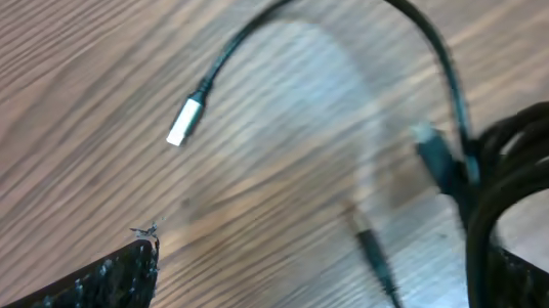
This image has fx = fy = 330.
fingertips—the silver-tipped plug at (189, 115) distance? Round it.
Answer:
Approximately 14 cm
